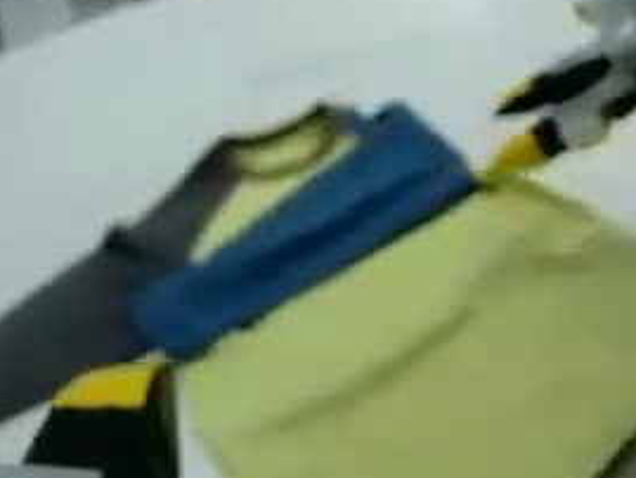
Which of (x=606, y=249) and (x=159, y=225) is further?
(x=159, y=225)

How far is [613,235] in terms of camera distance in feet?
1.195

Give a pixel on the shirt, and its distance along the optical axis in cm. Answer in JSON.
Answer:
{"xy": [426, 337], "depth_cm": 33.1}

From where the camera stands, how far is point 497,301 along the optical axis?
344 millimetres

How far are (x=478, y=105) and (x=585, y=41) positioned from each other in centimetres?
28.3

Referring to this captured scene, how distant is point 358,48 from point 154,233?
0.425 m

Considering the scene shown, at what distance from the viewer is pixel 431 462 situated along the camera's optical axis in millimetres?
271

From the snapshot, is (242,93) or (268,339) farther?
(242,93)

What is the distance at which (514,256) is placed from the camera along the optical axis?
36.4 centimetres

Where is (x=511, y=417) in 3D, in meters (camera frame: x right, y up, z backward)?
(0.111, -0.113, -0.280)

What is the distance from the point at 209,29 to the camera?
83.5cm

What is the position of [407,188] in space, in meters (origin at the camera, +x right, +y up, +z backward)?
(0.080, 0.046, -0.445)

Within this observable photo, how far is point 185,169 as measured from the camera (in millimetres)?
524

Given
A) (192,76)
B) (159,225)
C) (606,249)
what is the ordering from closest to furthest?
(606,249) < (159,225) < (192,76)

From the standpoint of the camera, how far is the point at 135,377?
11.2 cm

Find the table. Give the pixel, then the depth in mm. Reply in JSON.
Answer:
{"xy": [48, 126], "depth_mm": 646}

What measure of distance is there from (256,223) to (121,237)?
0.420ft

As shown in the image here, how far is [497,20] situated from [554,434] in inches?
27.49

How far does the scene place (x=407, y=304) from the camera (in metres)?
0.355
